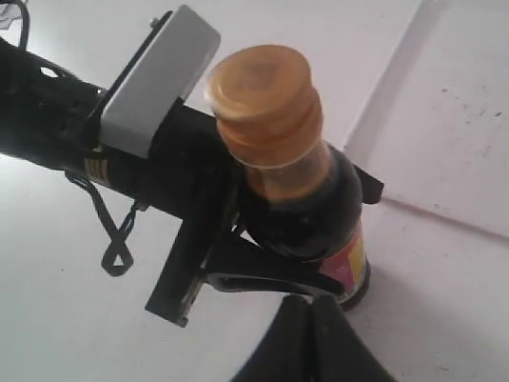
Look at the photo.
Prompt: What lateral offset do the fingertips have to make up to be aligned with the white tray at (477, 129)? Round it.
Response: Right: 0.17 meters

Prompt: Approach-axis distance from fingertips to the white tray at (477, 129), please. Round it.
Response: 0.33 meters

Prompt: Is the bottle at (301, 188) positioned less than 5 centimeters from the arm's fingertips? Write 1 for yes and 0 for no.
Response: 0

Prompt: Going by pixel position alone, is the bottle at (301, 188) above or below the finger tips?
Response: Above

